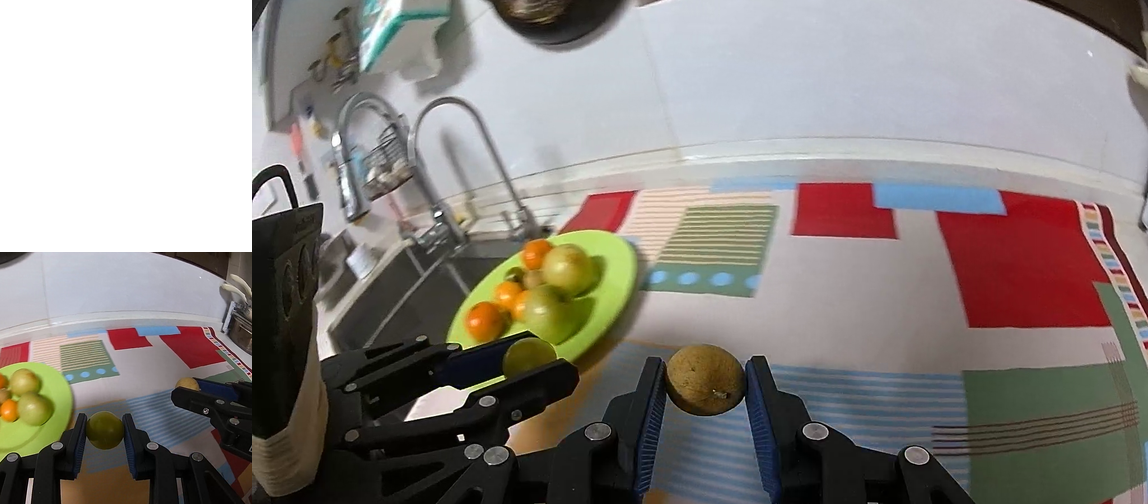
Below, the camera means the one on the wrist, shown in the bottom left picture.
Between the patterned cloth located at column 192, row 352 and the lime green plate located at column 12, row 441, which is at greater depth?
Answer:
The patterned cloth is more distant.
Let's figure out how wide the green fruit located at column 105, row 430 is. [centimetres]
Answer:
roughly 2.8 cm
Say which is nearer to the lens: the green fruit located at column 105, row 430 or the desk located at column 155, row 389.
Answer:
I'd say the green fruit.
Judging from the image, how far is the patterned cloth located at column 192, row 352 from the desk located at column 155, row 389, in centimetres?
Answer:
20.2 cm or so.
